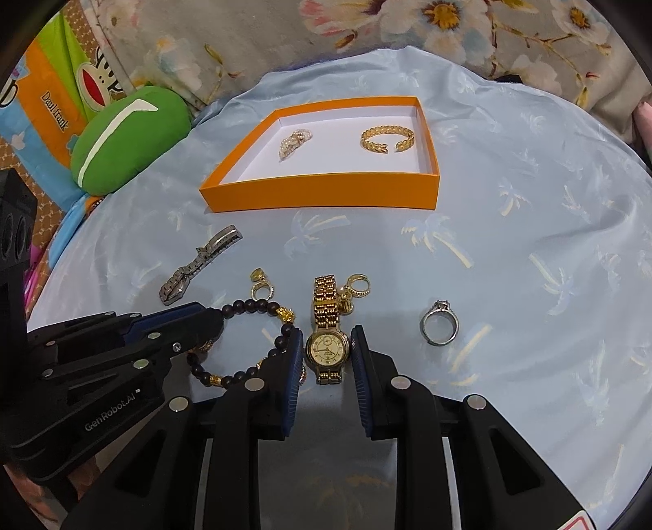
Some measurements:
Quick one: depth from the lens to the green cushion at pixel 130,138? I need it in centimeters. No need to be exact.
38 centimeters

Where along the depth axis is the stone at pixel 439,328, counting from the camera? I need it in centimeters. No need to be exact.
12 centimeters

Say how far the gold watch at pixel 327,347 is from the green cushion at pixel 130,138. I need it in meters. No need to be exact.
0.63 meters

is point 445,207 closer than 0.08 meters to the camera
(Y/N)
N

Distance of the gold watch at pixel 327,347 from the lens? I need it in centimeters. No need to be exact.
12 centimeters

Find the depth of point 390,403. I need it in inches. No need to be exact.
3 inches

